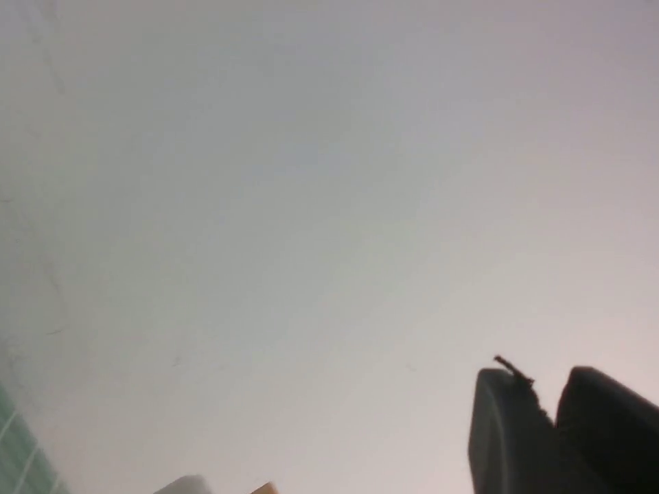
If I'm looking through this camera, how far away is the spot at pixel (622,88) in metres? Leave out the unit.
0.617
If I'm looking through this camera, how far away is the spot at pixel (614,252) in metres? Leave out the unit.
0.676
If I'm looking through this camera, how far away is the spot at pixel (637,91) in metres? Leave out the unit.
0.620
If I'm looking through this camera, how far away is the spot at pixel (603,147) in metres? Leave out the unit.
0.636
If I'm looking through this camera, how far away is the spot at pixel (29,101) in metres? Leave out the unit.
0.570
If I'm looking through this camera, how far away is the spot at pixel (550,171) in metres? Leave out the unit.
0.638
